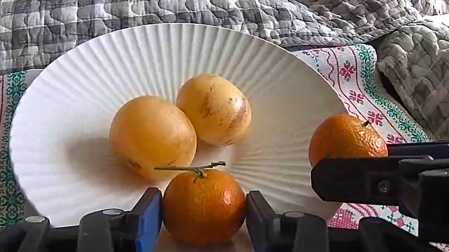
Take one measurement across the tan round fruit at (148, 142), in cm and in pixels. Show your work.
Real size ≈ 4.3 cm
Edge pixels: (126, 165), (180, 110)
Size in pixels = √((180 - 126)² + (165 - 110)²) = 77 px
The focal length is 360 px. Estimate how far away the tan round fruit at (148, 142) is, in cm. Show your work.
Distance from the camera = focal length × real size / size in pixels = 360 × 4.3 / 77 = 20.1 cm
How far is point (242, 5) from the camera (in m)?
0.322
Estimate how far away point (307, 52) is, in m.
0.300
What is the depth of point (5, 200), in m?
0.191
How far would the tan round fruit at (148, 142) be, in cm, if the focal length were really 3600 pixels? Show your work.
Distance from the camera = focal length × real size / size in pixels = 3600 × 4.3 / 77 = 201.0 cm
